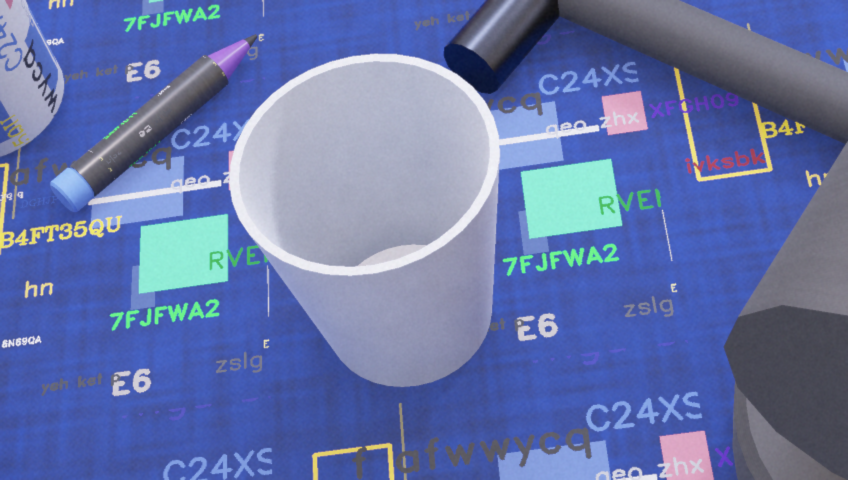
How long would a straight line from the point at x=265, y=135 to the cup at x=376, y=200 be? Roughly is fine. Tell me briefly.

About 0.07 m, straight-line.

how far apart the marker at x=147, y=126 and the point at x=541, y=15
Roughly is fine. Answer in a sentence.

It's about 0.16 m.

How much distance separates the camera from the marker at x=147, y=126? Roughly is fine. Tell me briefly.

Around 0.65 m.

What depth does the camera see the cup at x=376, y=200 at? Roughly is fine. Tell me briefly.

0.59 m, roughly.

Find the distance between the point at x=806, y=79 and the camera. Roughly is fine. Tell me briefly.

Depth: 0.60 m.

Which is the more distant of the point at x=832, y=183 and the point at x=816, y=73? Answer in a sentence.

The point at x=816, y=73 is farther.

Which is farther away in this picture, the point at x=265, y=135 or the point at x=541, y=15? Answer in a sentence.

The point at x=541, y=15 is more distant.

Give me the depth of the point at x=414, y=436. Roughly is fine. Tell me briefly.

0.57 m from the camera.

